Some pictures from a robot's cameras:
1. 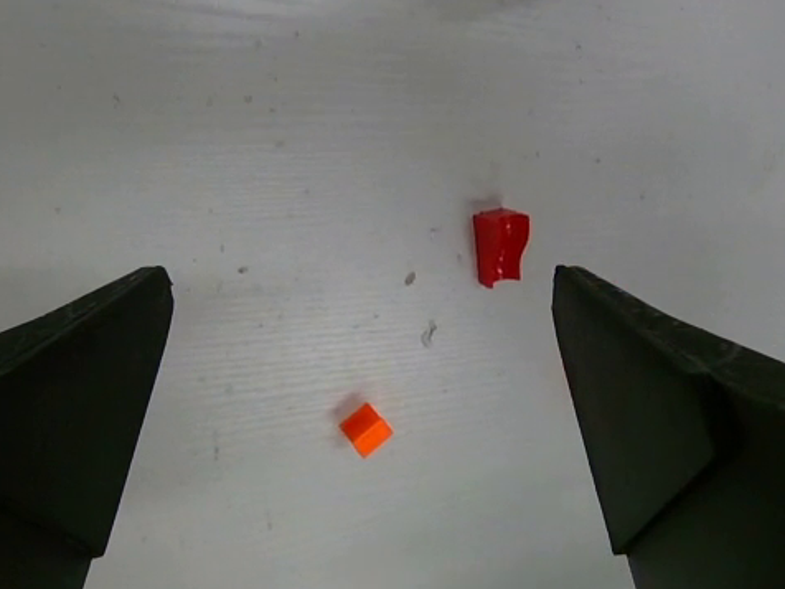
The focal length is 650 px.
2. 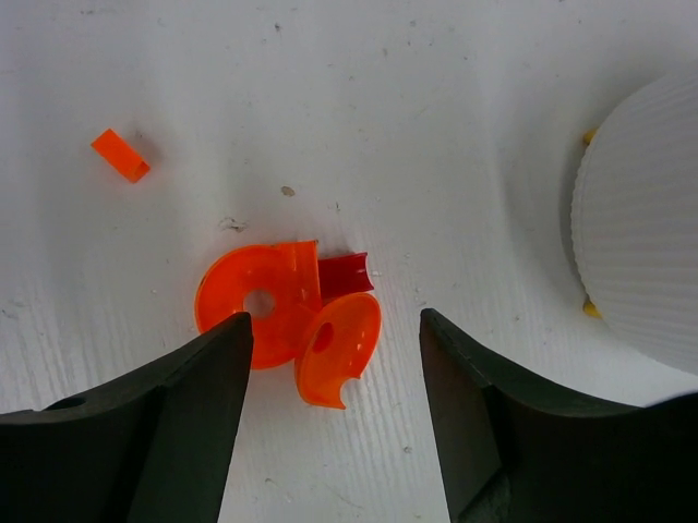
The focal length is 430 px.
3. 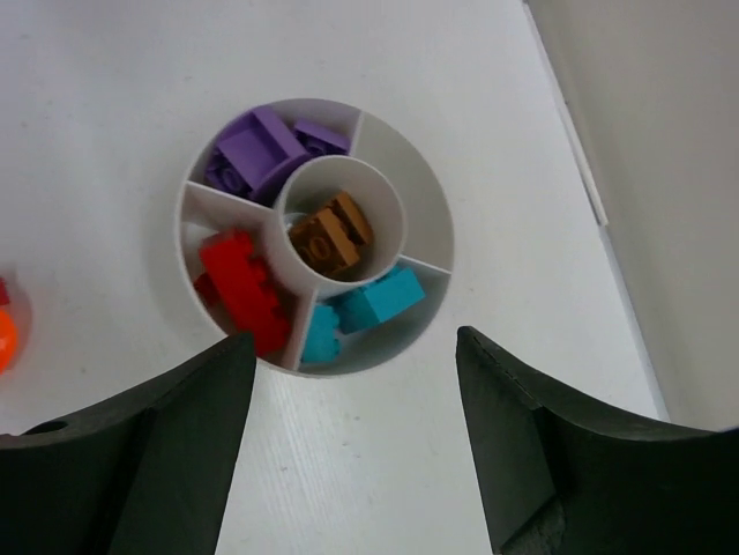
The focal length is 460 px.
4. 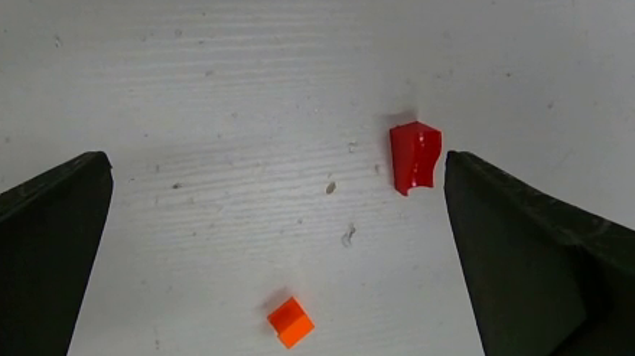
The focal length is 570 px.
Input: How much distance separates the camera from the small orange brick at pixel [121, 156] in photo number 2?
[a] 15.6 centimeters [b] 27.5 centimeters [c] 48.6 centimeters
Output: a
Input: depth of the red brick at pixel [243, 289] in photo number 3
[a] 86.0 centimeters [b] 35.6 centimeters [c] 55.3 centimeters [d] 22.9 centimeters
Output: d
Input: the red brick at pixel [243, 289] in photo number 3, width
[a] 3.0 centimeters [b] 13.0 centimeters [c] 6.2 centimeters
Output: a
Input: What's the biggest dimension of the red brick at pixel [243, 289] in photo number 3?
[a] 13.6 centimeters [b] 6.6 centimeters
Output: b
